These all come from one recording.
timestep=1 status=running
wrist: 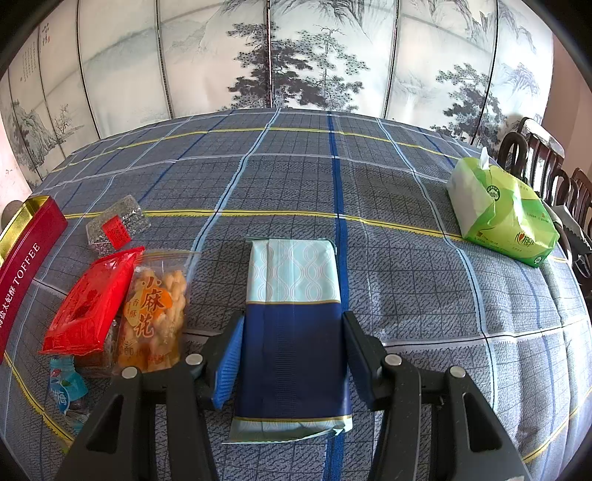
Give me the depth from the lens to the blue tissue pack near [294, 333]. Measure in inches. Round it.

4

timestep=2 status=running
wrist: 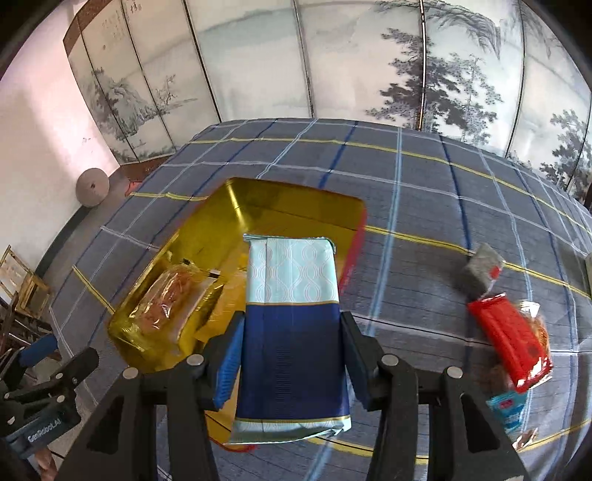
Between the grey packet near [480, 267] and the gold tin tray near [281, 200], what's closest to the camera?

grey packet

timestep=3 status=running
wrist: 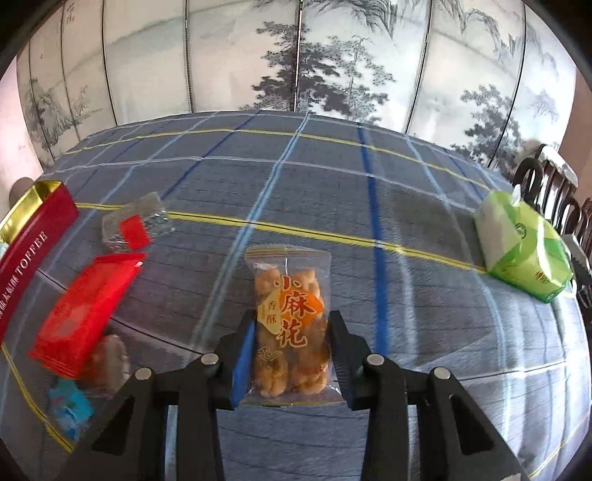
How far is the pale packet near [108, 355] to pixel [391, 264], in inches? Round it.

8

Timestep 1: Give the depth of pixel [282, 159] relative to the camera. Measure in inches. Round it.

10

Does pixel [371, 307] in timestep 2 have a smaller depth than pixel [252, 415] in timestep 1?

Nope

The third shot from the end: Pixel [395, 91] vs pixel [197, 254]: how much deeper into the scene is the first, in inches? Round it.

21

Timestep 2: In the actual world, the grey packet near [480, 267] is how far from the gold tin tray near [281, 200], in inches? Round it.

9

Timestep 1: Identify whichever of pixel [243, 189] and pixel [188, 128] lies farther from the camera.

pixel [188, 128]

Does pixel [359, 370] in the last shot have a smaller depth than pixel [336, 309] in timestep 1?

Yep

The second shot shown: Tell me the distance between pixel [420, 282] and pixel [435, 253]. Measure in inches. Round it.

2

